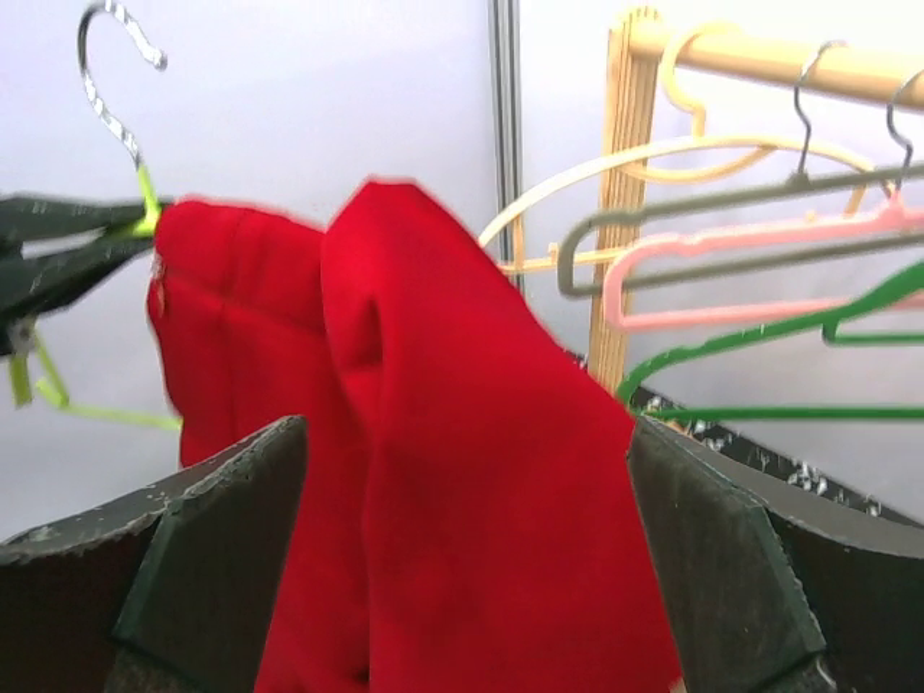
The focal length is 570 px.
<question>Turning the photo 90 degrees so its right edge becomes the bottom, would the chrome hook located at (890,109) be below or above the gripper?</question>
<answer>below</answer>
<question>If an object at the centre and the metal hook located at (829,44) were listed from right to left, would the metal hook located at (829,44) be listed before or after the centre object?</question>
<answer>before</answer>
